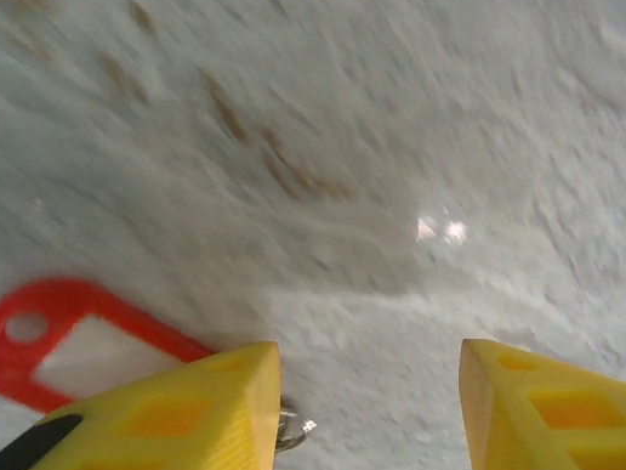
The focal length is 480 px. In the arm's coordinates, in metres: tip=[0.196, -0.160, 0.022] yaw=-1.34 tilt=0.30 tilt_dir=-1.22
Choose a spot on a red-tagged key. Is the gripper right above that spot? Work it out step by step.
Red-tagged key: at (63, 341)
Spot straight below the gripper: (351, 327)
Error right in the image: about -0.055 m
Error up in the image: about 0.011 m (measured in the arm's xy plane; from this camera angle, the point appears below the landing spot)
Image right, in the arm's axes = (cos(yaw), sin(yaw)) = (cos(-1.34), sin(-1.34)) = (0.229, -0.973)
Image up, in the arm's axes = (-sin(yaw), cos(yaw)) = (0.973, 0.229)
Move = error right * image right + error up * image up = -0.055 * (0.229, -0.973) + 0.011 * (0.973, 0.229) = (-0.002, 0.056) m
New position = tip + move = (0.196, -0.160) + (-0.002, 0.056) = (0.194, -0.104) m
Distance to move = sqrt((-0.002)^2 + 0.056^2) = 0.056 m
Lined up (within 0.02 m)? 0.056 >= 0.02, so no
